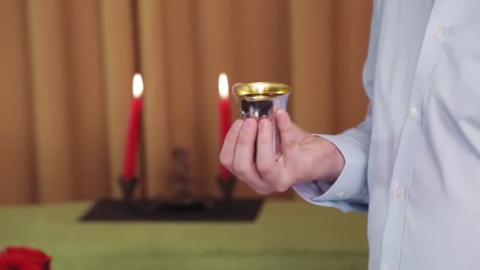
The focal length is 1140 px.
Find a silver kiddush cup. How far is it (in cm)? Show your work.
Position in the image: (263, 104)
Edge pixels: (253, 82), (281, 154)
Size in pixels = sqrt((281 - 253)^2 + (154 - 82)^2) = 77 px
Actual size: about 9.1 cm
Distance from the camera = focal length * actual size / size in pixels = 1140 * 9.1 / 77 = 134.7 cm
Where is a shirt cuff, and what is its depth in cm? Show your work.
Position in the image: (345, 182)
Edge pixels: (328, 206), (360, 146)
Size in pixels = sqrt((360 - 328)^2 + (206 - 146)^2) = 68 px
Actual size: about 9.5 cm
Distance from the camera = focal length * actual size / size in pixels = 1140 * 9.5 / 68 = 159.3 cm
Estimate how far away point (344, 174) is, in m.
1.58
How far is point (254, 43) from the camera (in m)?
2.33
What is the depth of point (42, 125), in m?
2.36
